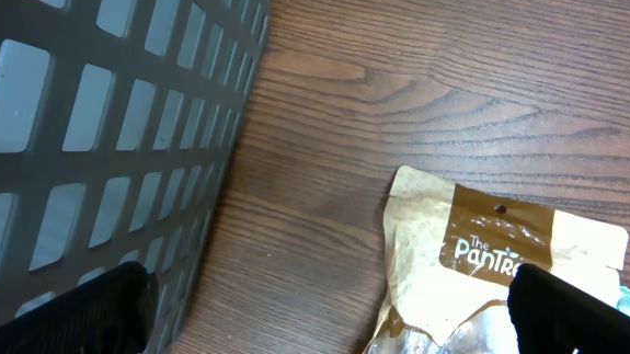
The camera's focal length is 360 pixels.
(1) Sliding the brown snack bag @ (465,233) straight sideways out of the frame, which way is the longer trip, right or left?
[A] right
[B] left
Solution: B
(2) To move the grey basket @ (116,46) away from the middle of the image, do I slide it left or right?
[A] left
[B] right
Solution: A
